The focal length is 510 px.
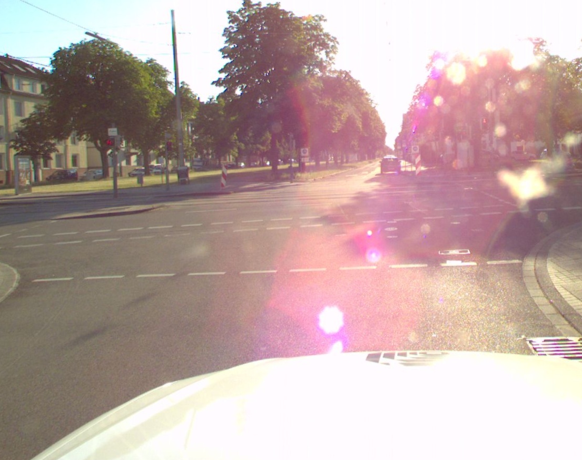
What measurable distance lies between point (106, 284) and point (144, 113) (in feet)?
188

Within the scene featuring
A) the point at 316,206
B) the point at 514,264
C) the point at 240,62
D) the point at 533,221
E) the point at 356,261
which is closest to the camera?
the point at 514,264

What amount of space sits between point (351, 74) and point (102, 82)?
28812mm

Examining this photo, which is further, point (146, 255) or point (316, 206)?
point (316, 206)

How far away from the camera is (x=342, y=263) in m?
7.62

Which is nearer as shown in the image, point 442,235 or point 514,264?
point 514,264

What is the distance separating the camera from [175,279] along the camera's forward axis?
7.38 metres

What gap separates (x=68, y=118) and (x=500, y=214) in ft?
192

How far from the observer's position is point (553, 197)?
1385 centimetres

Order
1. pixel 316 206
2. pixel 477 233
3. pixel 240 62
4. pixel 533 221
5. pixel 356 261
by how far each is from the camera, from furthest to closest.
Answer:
pixel 240 62 → pixel 316 206 → pixel 533 221 → pixel 477 233 → pixel 356 261

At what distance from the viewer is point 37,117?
65417 millimetres

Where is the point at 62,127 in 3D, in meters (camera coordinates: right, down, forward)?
(-24.27, -11.52, 62.19)

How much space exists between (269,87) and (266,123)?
4522 mm

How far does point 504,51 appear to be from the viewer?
31150 mm

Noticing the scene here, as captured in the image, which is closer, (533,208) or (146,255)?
(146,255)

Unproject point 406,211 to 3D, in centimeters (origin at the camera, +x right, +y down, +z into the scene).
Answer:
(300, -44, 1284)

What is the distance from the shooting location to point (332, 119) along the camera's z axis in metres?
54.6

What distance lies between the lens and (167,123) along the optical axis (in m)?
68.7

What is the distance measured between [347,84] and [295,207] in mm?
37633

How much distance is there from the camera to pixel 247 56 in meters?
36.6

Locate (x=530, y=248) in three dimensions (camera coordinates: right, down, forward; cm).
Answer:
(379, 33, 759)

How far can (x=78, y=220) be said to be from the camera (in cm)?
1600

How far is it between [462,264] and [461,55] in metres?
32.6
